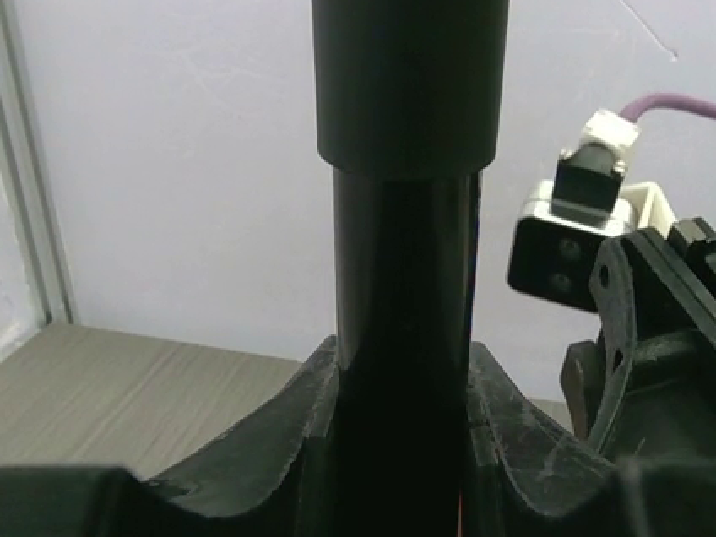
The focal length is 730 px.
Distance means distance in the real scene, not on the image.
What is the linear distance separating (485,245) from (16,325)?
48.8 cm

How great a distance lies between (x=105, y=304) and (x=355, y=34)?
2.508 feet

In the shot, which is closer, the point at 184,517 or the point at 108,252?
the point at 184,517

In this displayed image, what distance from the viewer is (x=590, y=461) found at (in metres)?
0.08

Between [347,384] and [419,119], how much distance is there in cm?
4.1

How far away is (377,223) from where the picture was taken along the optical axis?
8.9 centimetres

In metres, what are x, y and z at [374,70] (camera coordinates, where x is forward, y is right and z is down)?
(0.080, 0.002, -0.022)

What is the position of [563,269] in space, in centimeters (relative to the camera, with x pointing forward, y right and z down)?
(26.2, 7.5, 0.0)

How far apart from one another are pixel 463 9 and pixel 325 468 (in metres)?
0.06

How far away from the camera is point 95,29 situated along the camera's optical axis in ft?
2.17

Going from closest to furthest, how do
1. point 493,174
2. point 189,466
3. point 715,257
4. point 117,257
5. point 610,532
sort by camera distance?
1. point 610,532
2. point 189,466
3. point 715,257
4. point 493,174
5. point 117,257

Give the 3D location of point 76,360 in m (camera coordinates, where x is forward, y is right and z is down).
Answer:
(0.728, -0.272, 0.089)

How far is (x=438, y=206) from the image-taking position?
0.09m

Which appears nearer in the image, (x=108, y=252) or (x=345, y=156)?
(x=345, y=156)

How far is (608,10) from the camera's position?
536 millimetres

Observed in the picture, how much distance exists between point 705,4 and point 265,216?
1.345 feet

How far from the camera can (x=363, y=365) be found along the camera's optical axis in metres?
0.10

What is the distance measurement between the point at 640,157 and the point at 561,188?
1.192 feet

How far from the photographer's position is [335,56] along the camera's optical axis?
8.2 cm

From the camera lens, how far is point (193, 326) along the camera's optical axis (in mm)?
773

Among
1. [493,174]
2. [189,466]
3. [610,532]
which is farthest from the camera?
[493,174]

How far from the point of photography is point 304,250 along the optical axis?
698 mm
